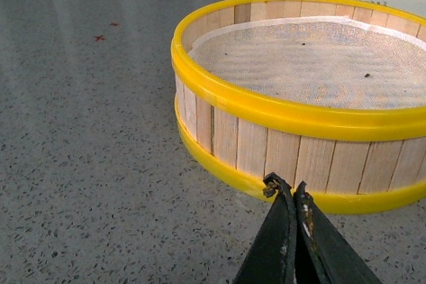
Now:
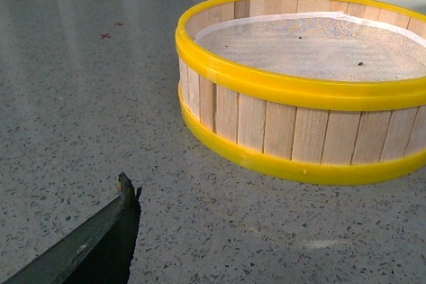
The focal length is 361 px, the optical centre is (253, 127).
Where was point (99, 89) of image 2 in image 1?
[92, 100]
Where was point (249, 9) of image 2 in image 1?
[249, 13]
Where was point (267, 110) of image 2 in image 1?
[269, 137]
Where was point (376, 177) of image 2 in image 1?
[384, 206]
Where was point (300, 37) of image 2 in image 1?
[303, 43]
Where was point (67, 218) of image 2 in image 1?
[54, 254]
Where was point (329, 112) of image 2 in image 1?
[335, 142]
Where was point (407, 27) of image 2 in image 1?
[417, 35]
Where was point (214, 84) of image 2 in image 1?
[212, 106]
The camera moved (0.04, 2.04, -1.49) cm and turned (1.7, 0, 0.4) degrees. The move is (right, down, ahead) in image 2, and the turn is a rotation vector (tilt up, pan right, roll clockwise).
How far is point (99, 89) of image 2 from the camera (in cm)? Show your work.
In image 1: (92, 100)
Lens distortion: small
With the camera's turn undone = (92, 100) rotated by (-1.7, 0, -0.4) degrees = (92, 112)
Parallax in y = 112 - 89 = 23 px
Pixels from centre = 112 - 127 = -15 px
Depth = (focal length * move down - pixels from centre * move ahead) / parallax = (361 * 2.04 - (-15) * (-1.49)) / 23 = (736.44 - 22.35) / 23 = 714.09 / 23 = 31.0 cm
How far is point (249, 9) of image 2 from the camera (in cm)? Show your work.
In image 1: (249, 13)
Lens distortion: small
With the camera's turn undone = (249, 13) rotated by (-1.7, 0, -0.4) degrees = (248, 25)
Parallax in y = 25 - 9 = 16 px
Pixels from centre = 25 - 127 = -102 px
Depth = (focal length * move down - pixels from centre * move ahead) / parallax = (361 * 2.04 - (-102) * (-1.49)) / 16 = (736.44 - 151.98) / 16 = 584.46 / 16 = 36.5 cm
